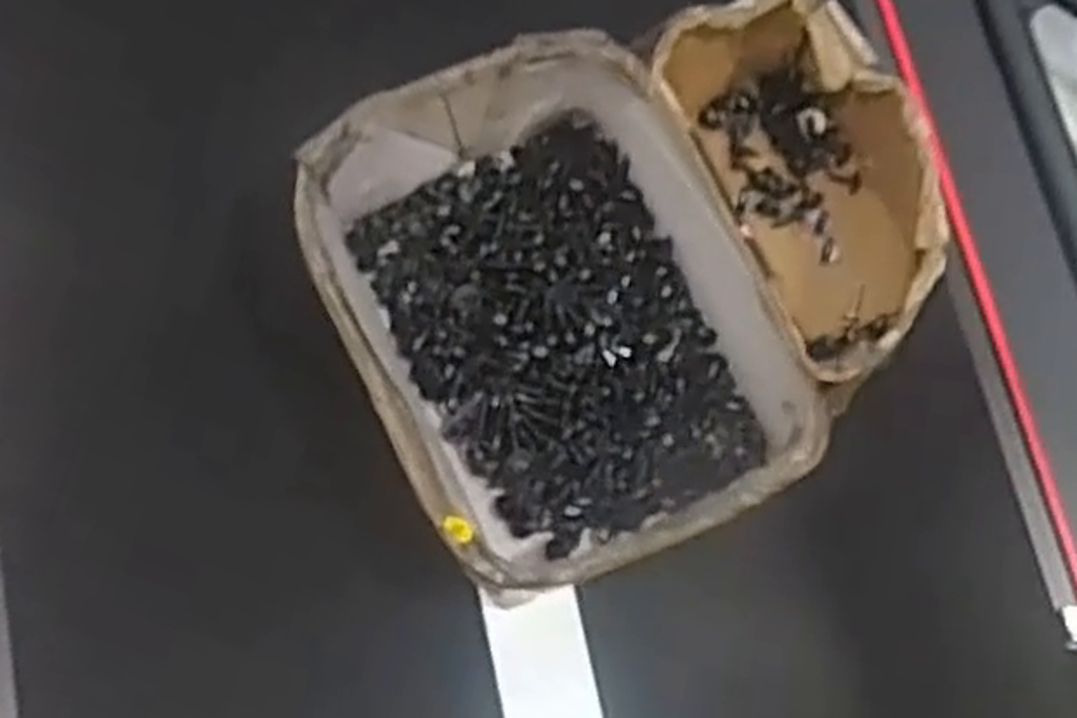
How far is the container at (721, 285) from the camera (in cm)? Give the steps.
Opposite edges: (438, 70), (675, 544)
Real size: about 19.5 cm
Size in the image = sqrt((675 - 438)^2 + (544 - 70)^2) = 530 px
Focal length: about 1240 px
Depth = focal length * real size / size in the image = 1240 * 19.5 / 530 = 45.6 cm
